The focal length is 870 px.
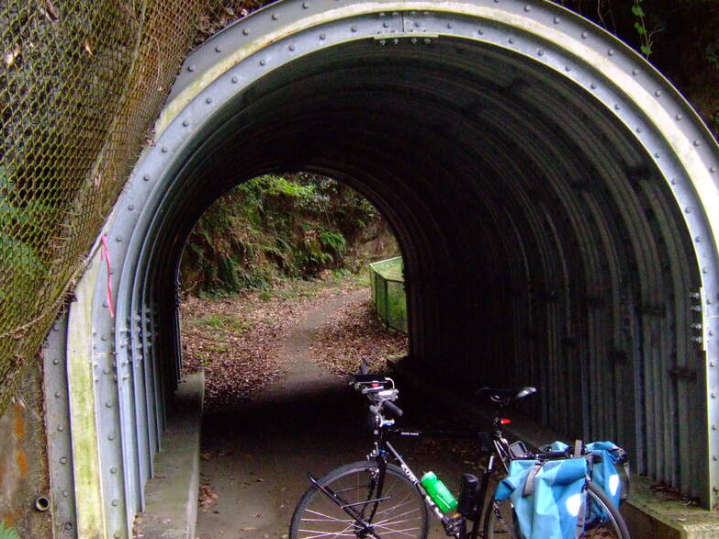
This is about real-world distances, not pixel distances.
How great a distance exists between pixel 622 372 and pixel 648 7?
287 centimetres

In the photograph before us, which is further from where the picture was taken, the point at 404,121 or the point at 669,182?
the point at 404,121

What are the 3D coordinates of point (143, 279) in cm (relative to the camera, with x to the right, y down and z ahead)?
(-183, 9, 732)

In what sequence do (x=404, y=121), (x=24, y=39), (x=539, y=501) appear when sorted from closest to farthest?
(x=24, y=39), (x=539, y=501), (x=404, y=121)

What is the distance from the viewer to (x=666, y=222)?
19.7ft

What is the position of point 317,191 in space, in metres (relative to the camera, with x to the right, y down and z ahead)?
(-1.53, -2.81, 31.61)

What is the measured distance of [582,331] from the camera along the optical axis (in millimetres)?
7332

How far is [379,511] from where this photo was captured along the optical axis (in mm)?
5645

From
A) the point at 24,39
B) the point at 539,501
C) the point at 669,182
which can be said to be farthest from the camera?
the point at 669,182

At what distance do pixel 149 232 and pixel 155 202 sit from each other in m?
0.88

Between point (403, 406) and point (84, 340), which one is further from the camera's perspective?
point (403, 406)

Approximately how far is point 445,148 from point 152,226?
3.52 metres

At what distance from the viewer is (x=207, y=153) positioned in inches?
277

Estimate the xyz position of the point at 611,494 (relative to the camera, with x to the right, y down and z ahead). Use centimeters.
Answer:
(139, 124, 476)

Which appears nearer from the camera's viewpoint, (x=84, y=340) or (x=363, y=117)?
(x=84, y=340)

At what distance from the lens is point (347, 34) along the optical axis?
5.43 meters

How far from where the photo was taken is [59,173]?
12.7 feet

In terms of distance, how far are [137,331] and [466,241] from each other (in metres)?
4.69

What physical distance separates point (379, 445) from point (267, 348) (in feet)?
47.1

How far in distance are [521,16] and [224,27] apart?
187 cm

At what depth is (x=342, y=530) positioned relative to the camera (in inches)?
224

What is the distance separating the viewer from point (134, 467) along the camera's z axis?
18.8 feet

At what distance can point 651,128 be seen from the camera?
5.78 metres
